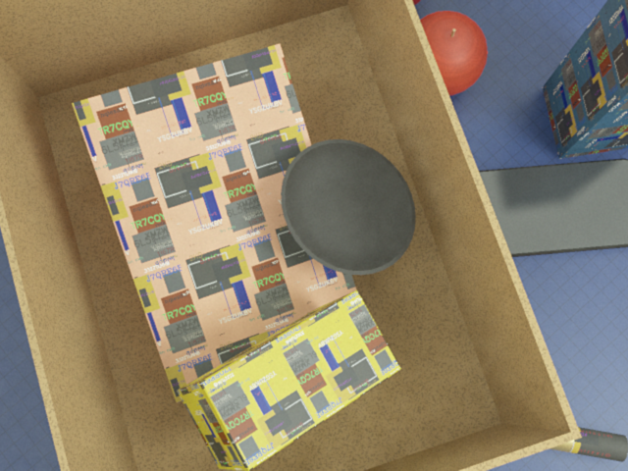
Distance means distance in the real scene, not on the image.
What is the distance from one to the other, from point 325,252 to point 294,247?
3.3cm

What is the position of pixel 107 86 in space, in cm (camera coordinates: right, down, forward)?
(-18.4, -13.2, 67.9)

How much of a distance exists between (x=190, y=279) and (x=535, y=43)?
37.9cm

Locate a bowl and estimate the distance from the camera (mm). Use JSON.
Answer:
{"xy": [347, 207], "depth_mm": 588}

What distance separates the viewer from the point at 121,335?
24.94 inches

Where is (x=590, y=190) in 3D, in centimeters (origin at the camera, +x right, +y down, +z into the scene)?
(23.7, -3.8, 65.7)

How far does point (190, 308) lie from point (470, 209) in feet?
0.713

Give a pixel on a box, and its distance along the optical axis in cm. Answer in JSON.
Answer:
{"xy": [288, 383], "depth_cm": 49.6}

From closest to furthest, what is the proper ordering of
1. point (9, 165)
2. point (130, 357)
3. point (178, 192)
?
1. point (9, 165)
2. point (178, 192)
3. point (130, 357)

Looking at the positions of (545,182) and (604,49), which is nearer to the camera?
(604,49)

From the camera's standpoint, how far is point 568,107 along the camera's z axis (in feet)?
2.074

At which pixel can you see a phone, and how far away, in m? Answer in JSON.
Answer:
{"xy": [568, 206], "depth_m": 0.654}

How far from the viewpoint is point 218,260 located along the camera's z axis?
574mm

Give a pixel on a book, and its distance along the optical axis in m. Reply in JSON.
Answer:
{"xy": [208, 206], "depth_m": 0.570}

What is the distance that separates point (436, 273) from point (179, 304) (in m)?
0.219

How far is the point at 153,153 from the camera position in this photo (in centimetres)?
55.8

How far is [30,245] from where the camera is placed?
516mm

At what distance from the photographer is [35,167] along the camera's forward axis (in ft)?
1.948

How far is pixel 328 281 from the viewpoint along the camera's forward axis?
23.46 inches

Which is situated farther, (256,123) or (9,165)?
(256,123)

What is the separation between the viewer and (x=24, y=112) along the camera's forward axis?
0.611m
